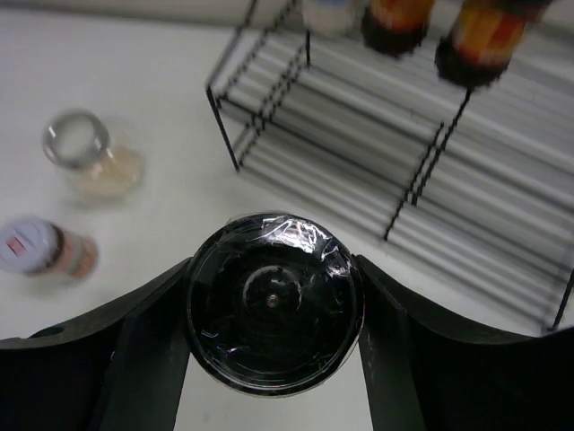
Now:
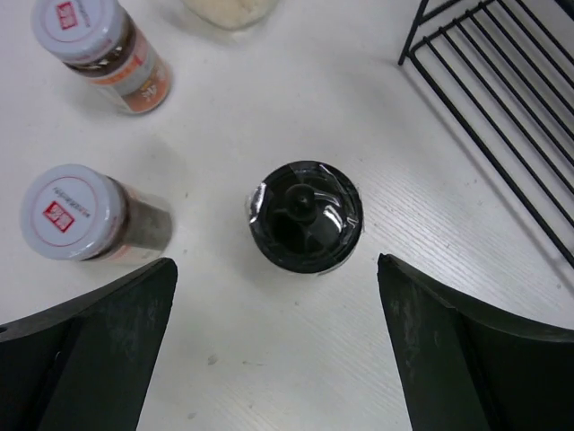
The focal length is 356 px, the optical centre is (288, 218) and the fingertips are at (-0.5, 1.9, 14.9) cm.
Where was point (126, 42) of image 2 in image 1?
[60, 241]
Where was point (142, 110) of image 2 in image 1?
[85, 276]
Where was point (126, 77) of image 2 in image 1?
[68, 261]
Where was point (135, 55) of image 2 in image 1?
[67, 245]
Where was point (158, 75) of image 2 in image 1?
[86, 249]
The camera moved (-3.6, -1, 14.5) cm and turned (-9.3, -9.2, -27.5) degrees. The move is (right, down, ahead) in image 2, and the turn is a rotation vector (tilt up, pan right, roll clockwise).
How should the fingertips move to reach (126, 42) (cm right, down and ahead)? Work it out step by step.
In image 1: (60, 241)
Lens distortion: small
Without the rotation = (60, 241) rotated by (9.3, 9.2, 27.5) degrees = (154, 97)
Parallax in y = 97 - 42 = 55 px
Pixels from centre = 97 - 218 = -121 px
Depth = (focal length · move down - pixels from centre · move ahead) / parallax = (356 · (-1) - (-121) · 14.5) / 55 = (-356 - (-1754.5)) / 55 = 1398.5 / 55 = 25.4 cm
Right of the camera ≈ -11.7 cm
Down from the camera ≈ -12.6 cm
From the fingertips = (right, down, depth) - fingertips = (-11.7, -12.6, 25.4) - (-0.5, 1.9, 14.9) = (-11.2, -14.5, 10.5) cm
Between the fingers? no
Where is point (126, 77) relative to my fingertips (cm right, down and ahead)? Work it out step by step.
In image 1: (68, 261)
Lens distortion: small
Without the rotation = (68, 261) rotated by (9.3, 9.2, 27.5) degrees = (154, 117)
Parallax in y = 117 - 77 = 40 px
Pixels from centre = 117 - 218 = -101 px
Depth = (focal length · move down - pixels from centre · move ahead) / parallax = (356 · (-1) - (-101) · 14.5) / 40 = (-356 - (-1464.5)) / 40 = 1108.5 / 40 = 27.7 cm
Right of the camera ≈ -12.8 cm
Down from the camera ≈ -11.1 cm
From the fingertips = (right, down, depth) - fingertips = (-12.8, -11.1, 27.7) - (-0.5, 1.9, 14.9) = (-12.3, -13.0, 12.8) cm
Between the fingers? no
